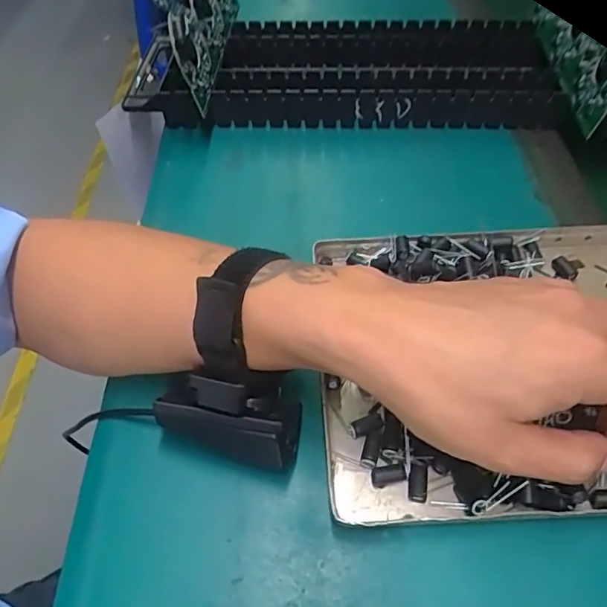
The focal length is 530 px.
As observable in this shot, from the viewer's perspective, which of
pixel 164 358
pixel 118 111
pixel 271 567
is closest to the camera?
pixel 271 567

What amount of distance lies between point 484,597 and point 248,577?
0.348 feet

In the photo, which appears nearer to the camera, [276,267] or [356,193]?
[276,267]

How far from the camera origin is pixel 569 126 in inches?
17.31

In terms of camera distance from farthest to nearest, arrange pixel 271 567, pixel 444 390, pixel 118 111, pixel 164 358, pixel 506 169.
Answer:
1. pixel 118 111
2. pixel 506 169
3. pixel 164 358
4. pixel 271 567
5. pixel 444 390

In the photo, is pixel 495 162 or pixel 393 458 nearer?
pixel 393 458

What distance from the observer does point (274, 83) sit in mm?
446

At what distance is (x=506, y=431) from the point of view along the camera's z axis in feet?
0.69

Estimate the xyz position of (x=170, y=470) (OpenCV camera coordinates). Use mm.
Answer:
(-70, 88, 280)

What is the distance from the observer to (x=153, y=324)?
266mm

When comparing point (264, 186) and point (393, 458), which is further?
point (264, 186)

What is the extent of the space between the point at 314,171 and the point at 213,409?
23.8 centimetres

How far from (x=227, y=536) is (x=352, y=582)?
0.06 meters

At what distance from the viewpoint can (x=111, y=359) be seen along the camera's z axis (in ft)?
0.94

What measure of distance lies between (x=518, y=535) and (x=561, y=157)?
301 millimetres

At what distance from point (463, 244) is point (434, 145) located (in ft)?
0.40

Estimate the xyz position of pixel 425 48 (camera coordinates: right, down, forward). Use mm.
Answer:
(115, -242, 505)

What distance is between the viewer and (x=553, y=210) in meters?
0.42

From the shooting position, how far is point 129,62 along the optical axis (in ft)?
6.71

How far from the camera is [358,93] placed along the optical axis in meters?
0.43

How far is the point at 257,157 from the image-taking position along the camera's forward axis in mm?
435

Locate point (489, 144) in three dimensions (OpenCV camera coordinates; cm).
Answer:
(14.9, -12.7, 42.5)

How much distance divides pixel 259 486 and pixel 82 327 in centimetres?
12.4
